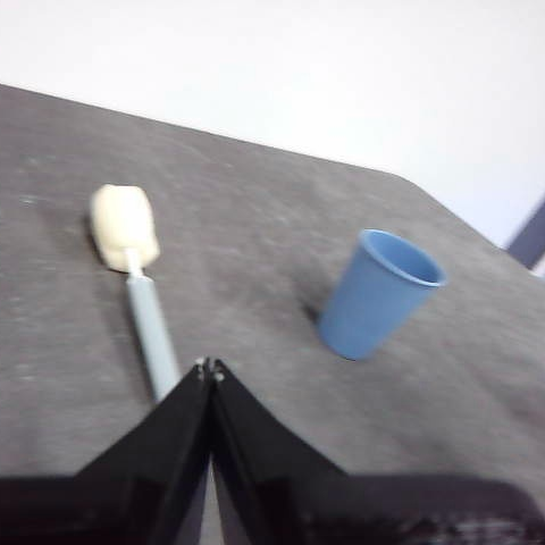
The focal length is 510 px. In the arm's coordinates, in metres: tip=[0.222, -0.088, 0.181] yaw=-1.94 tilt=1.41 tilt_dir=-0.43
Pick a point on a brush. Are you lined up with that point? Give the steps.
Brush: at (135, 285)
Where the gripper would land if lowered straight down: below the picture
Gap right in the picture ≈ -0.009 m
Gap up in the picture ≈ 0.255 m
Picture right, in the arm's axes = (cos(yaw), sin(yaw)) = (cos(-1.94), sin(-1.94)) = (-0.361, -0.933)
Picture up, in the arm's axes = (-sin(yaw), cos(yaw)) = (0.933, -0.361)
Move = gap right × picture right + gap up × picture up = -0.009 × (-0.361, -0.933) + 0.255 × (0.933, -0.361) = (0.241, -0.084) m
Target = tip + move = (0.222, -0.088) + (0.241, -0.084) = (0.463, -0.172) m
Length of the move = √(0.241² + (-0.084)²) = 0.255 m
Lined up (within 0.02 m)? 0.255 ≥ 0.02, so no
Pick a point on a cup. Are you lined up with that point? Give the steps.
Cup: at (379, 293)
Where the gripper would land if lowered straight down: below the picture
Gap right in the picture ≈ 0.196 m
Gap up in the picture ≈ 0.281 m
Picture right, in the arm's axes = (cos(yaw), sin(yaw)) = (cos(-1.94), sin(-1.94)) = (-0.361, -0.933)
Picture up, in the arm's axes = (-sin(yaw), cos(yaw)) = (0.933, -0.361)
Move = gap right × picture right + gap up × picture up = 0.196 × (-0.361, -0.933) + 0.281 × (0.933, -0.361) = (0.191, -0.284) m
Target = tip + move = (0.222, -0.088) + (0.191, -0.284) = (0.413, -0.372) m
Length of the move = √(0.191² + (-0.284)²) = 0.342 m
Lined up (within 0.02 m)? 0.342 ≥ 0.02, so no
